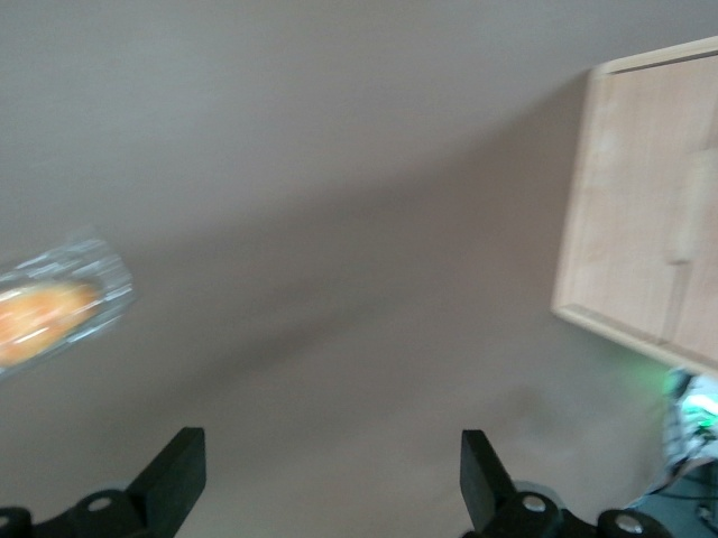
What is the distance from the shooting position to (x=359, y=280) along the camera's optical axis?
518mm

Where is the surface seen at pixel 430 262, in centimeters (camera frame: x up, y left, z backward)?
(1.5, -8.5, -54.2)

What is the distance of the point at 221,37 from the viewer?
40.8 cm

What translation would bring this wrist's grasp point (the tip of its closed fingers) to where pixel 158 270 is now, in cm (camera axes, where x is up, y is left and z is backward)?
(5.7, 19.3, -27.3)

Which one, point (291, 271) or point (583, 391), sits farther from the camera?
point (583, 391)

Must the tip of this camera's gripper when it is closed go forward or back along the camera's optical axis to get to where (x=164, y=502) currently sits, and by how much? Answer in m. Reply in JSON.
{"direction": "back", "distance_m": 0.046}

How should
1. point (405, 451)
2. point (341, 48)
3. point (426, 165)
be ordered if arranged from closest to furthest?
point (341, 48)
point (426, 165)
point (405, 451)

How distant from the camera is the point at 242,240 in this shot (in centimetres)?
46.0

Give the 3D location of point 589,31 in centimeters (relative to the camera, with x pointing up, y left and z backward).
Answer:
(29.9, -28.0, -53.1)

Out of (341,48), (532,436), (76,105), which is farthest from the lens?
(532,436)

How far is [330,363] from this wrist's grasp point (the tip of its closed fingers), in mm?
373

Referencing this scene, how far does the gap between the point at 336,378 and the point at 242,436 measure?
12.8 centimetres

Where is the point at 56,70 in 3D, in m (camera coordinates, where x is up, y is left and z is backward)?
(0.176, 0.262, -0.372)

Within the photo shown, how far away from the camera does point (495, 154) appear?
0.530m

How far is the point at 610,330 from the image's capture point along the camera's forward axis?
551 millimetres

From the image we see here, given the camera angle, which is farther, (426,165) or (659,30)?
(659,30)

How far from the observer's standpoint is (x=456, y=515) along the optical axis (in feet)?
2.250

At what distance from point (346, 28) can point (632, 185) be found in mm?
377

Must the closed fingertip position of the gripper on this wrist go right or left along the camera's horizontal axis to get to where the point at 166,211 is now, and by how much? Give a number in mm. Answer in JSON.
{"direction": "left", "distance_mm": 180}

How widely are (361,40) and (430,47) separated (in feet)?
0.252

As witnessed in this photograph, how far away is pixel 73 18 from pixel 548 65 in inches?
19.55

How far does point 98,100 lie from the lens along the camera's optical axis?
387 mm

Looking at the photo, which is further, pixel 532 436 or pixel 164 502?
pixel 532 436

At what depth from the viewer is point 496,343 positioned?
0.614 metres

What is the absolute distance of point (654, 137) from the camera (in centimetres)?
49.2

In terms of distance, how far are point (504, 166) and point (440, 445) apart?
39.5 cm

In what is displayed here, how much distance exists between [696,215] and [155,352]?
0.587 meters
